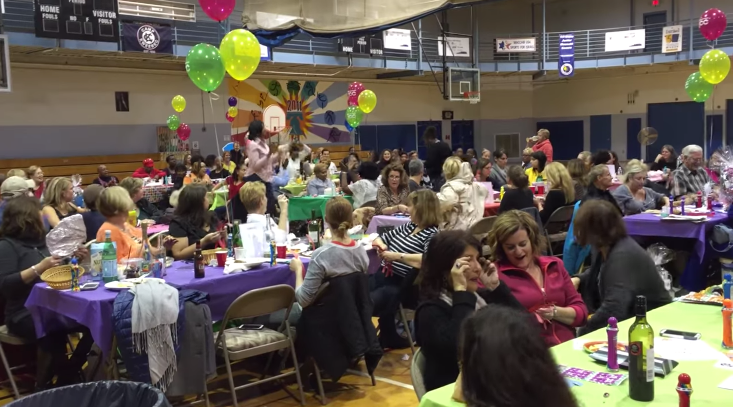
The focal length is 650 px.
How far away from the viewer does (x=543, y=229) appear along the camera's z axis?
22.8 ft

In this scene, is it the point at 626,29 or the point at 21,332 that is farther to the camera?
the point at 626,29

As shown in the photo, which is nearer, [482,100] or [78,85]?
[78,85]

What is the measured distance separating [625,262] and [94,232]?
3.93 meters

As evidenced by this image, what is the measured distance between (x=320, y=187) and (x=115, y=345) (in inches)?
221

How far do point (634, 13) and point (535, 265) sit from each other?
1746 cm

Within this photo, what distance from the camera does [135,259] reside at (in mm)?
4113

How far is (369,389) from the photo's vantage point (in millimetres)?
4426

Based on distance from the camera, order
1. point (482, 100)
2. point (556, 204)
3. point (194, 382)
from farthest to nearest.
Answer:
point (482, 100) → point (556, 204) → point (194, 382)

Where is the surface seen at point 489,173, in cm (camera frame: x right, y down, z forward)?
(179, -44, 948)

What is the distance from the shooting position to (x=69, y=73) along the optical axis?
1297 centimetres

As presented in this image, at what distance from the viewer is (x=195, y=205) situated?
4992mm

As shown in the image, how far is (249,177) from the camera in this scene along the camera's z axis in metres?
7.17

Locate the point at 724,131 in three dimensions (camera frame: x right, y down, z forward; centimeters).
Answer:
(927, -186, 1692)

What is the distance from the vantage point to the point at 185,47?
12.7 meters

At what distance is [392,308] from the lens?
474 cm

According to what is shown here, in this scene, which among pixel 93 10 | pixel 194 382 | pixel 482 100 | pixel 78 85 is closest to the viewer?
pixel 194 382

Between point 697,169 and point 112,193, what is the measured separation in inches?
251

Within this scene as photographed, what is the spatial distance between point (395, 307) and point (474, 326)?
130 inches

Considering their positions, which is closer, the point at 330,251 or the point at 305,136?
the point at 330,251

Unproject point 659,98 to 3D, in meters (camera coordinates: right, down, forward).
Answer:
(8.13, -2.92, 18.12)

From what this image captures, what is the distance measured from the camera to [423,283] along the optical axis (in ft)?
8.73

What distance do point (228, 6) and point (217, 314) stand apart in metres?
3.79
